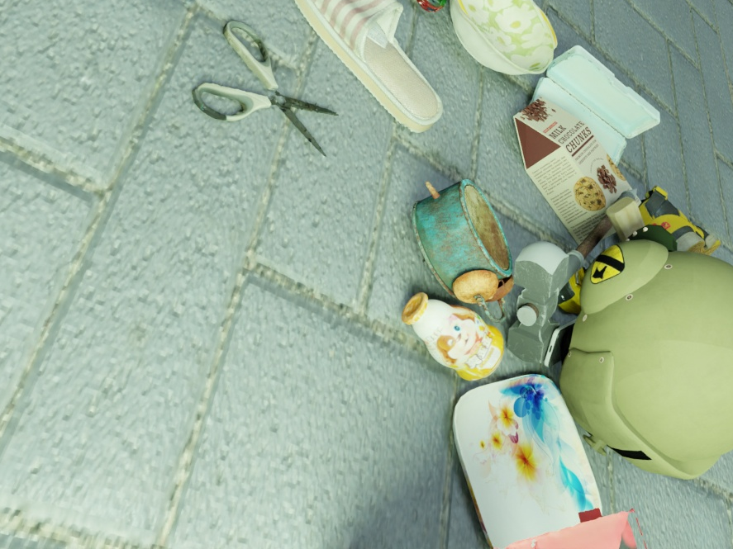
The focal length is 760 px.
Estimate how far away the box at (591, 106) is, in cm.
114.4
